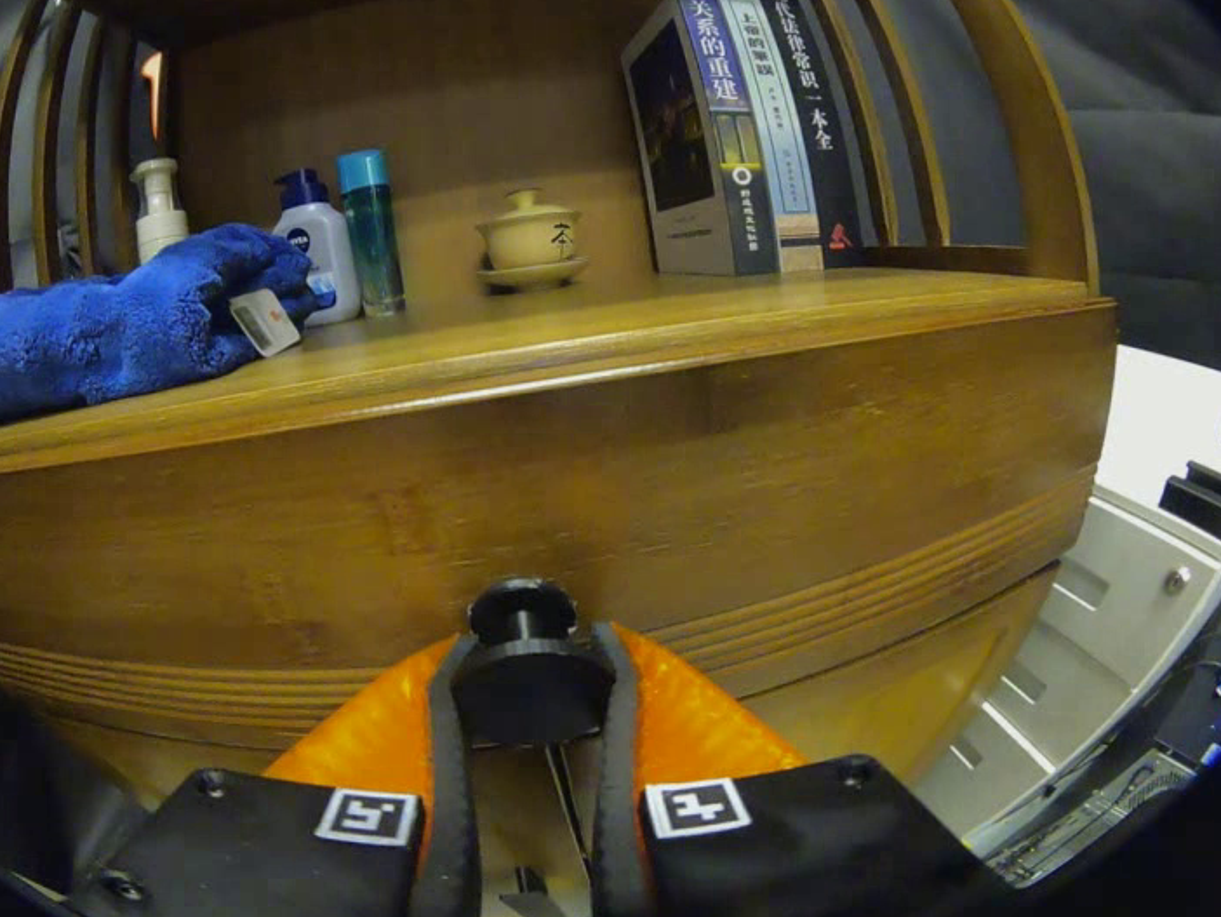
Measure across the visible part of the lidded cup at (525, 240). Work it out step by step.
True size ≈ 6.8 cm
Opposite edges: (485, 244), (575, 236)
Size in pixels = √((575 − 485)² + (244 − 236)²) = 90 px
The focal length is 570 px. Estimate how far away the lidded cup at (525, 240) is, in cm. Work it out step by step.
Distance from the camera = focal length × true size ÷ size in pixels = 570 × 6.8 ÷ 90 = 43.1 cm
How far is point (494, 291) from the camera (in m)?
0.45
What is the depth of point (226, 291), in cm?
21.7
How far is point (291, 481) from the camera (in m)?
0.14
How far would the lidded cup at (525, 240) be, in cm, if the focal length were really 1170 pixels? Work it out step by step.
Distance from the camera = focal length × true size ÷ size in pixels = 1170 × 6.8 ÷ 90 = 88.4 cm
